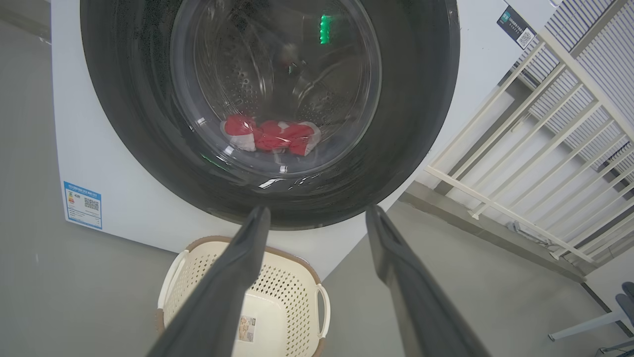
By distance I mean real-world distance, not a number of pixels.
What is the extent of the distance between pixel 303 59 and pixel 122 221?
0.477 meters

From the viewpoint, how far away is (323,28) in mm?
346

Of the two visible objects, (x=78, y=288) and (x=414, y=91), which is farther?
(x=78, y=288)

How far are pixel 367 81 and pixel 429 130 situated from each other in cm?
11.7

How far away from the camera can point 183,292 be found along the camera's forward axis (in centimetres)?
49.5

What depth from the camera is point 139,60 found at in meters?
0.300

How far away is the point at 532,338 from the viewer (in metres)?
1.052

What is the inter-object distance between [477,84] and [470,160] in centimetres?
144.7

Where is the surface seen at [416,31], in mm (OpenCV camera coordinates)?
(117, -190, 279)

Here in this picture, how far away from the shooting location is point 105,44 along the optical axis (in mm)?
276

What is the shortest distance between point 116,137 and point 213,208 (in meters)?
0.190

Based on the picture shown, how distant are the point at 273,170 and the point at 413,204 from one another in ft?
4.222

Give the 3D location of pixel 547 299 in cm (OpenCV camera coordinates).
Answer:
(144.0, 67.5, 144.1)

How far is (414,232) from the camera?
1267mm

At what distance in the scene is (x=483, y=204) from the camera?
171.9cm

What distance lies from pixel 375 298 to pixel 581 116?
5.226 ft

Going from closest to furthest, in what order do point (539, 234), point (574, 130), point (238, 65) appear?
1. point (238, 65)
2. point (574, 130)
3. point (539, 234)

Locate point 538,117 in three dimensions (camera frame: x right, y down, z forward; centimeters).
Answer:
(130.1, -43.5, 136.6)

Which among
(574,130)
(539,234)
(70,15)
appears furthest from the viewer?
(539,234)

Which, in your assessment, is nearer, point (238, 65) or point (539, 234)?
point (238, 65)

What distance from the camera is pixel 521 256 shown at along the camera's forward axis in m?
1.767

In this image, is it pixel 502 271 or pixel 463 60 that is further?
pixel 502 271

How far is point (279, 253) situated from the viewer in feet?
1.794
